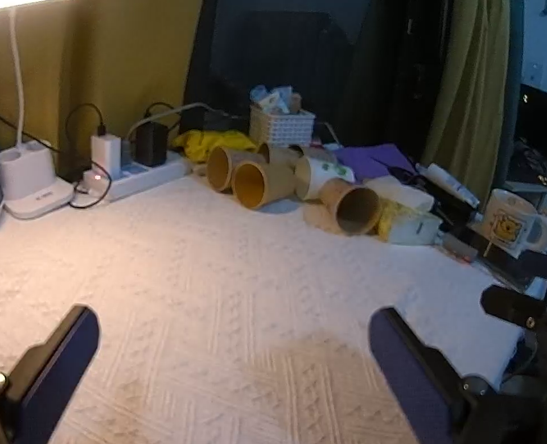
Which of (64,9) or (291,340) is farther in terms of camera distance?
(64,9)

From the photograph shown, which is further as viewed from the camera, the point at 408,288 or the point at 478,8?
the point at 478,8

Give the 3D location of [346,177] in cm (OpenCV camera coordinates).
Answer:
(11.9, -7.0, 54.9)

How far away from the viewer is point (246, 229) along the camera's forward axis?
0.458m

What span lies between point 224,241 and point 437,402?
1.202 feet

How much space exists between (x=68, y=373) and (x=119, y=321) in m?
0.209

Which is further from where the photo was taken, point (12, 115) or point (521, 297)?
point (12, 115)

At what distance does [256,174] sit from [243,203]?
48 mm

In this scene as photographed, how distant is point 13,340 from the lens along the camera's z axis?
0.213 metres

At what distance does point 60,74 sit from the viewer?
1.272 ft

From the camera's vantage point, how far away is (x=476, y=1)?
0.854 meters

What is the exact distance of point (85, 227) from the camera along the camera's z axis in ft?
1.272

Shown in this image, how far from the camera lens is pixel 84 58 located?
1.369 ft

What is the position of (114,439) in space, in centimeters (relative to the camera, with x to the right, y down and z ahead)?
(-9.8, 14.3, 17.6)

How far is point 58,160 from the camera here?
0.448 meters

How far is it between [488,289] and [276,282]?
0.230m

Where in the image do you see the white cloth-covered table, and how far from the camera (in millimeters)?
[177,304], 309 millimeters

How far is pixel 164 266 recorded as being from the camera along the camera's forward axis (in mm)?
357
